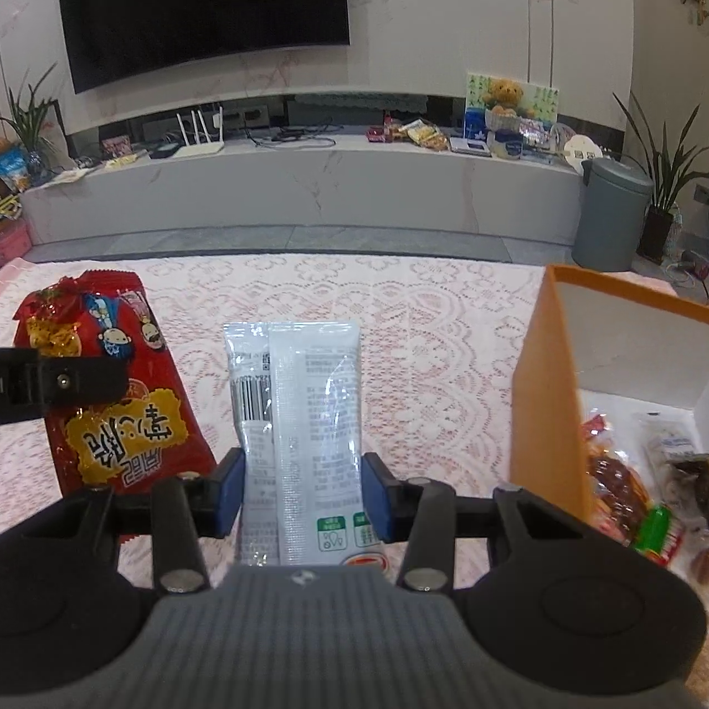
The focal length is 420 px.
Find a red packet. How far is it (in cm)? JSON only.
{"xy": [146, 437], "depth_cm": 14.9}
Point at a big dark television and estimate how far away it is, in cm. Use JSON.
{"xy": [118, 32], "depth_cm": 112.5}
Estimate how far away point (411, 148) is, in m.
1.271
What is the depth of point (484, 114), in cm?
125.2
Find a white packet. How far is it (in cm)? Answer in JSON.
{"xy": [325, 525], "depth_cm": 13.2}
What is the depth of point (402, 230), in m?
1.449
